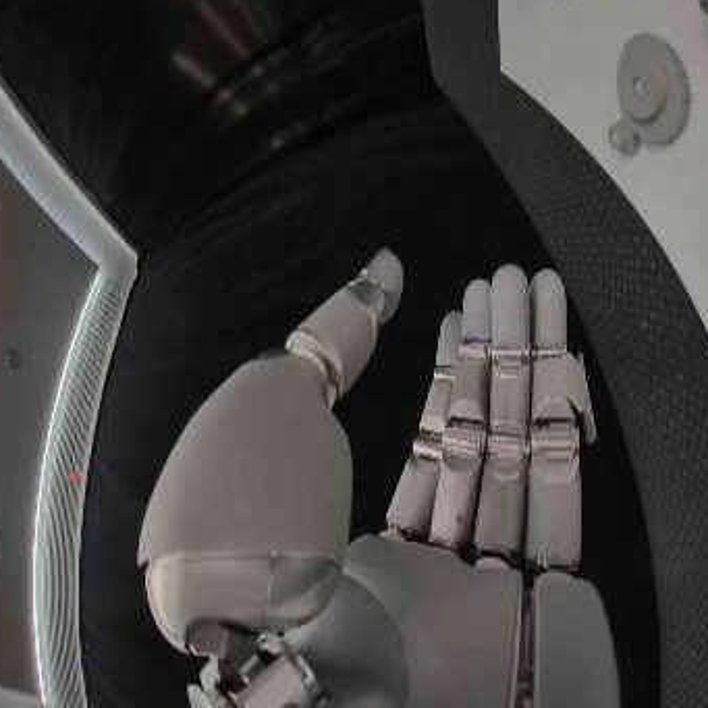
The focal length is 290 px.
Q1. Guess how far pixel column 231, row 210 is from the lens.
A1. About 126.1 cm from the camera.

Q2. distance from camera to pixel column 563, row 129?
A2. 19.9 cm or so.

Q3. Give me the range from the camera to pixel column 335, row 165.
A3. About 106.4 cm from the camera.

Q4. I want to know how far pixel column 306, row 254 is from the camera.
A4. 92.3 cm or so.

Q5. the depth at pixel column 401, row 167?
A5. Estimated at 92.0 cm.

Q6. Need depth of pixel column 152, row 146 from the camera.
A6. I'd estimate 114.2 cm.

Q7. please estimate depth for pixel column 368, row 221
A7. Estimated at 87.5 cm.

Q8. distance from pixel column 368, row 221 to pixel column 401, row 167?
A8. Straight line: 22.9 cm.

